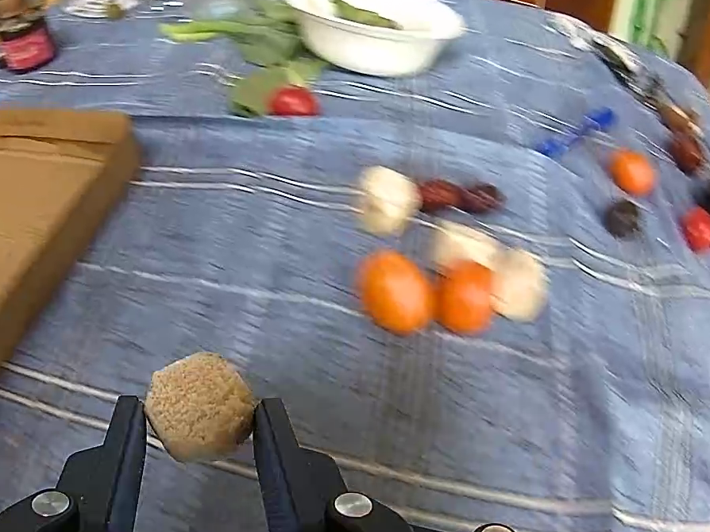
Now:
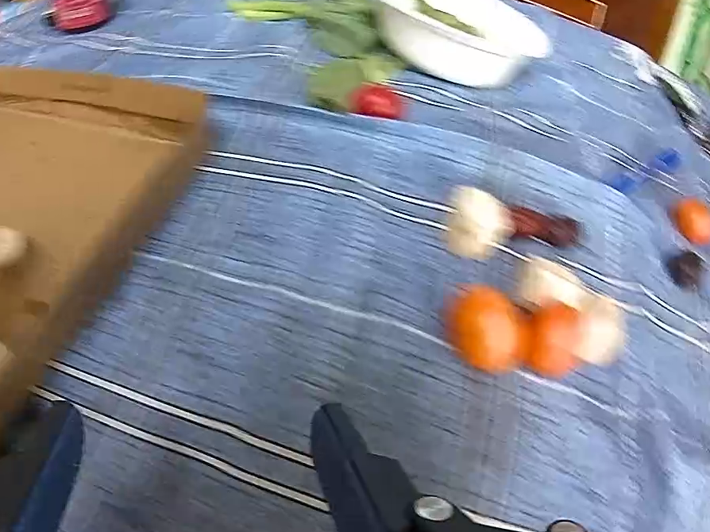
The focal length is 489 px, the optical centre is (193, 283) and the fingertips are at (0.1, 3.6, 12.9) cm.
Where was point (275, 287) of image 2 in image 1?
[193, 279]
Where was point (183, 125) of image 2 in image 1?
[110, 146]
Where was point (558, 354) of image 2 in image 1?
[477, 312]
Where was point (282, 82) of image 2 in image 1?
[206, 97]
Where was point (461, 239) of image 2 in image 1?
[373, 217]
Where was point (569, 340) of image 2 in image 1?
[487, 298]
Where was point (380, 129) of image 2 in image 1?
[296, 127]
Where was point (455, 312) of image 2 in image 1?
[365, 283]
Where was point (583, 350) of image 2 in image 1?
[503, 306]
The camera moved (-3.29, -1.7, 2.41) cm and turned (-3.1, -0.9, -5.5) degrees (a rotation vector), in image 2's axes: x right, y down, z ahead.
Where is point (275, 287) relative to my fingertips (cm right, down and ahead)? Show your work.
Same point in image 1: (193, 279)
Lens distortion: small
Without the rotation = (193, 279) rotated by (3.1, 0.9, 5.5) degrees = (202, 253)
Shift in x = 202 - 275 = -73 px
Pixels from centre = 202 - 193 = 9 px
Depth = (focal length * move right - pixels from centre * move ahead) / shift = (489 * (-3.29) - 9 * 2.41) / (-73) = (-1608.81 - 21.69) / (-73) = -1630.5 / (-73) = 22.3 cm
Right of the camera = (x - centre x) * depth / focal length = (275 - 193) * 22.3 / 489 = 3.7 cm
Down from the camera = (y - centre y) * depth / focal length = (287 - 283) * 22.3 / 489 = 0.2 cm
Offset = (right, down, depth) - fingertips = (3.7, 0.2, 22.3) - (0.1, 3.6, 12.9) = (3.6, -3.4, 9.4) cm
Between the fingers? no
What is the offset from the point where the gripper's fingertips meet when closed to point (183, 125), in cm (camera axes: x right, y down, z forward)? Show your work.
Same point in image 1: (110, 146)
Lens distortion: too large to triangulate
Estimated depth: about 28.2 cm
Right of the camera: about -0.6 cm
Down from the camera: about -9.4 cm
Offset = (right, down, depth) - fingertips = (-0.6, -9.4, 28.2) - (0.1, 3.6, 12.9) = (-0.7, -13.0, 15.3) cm
Between the fingers? no
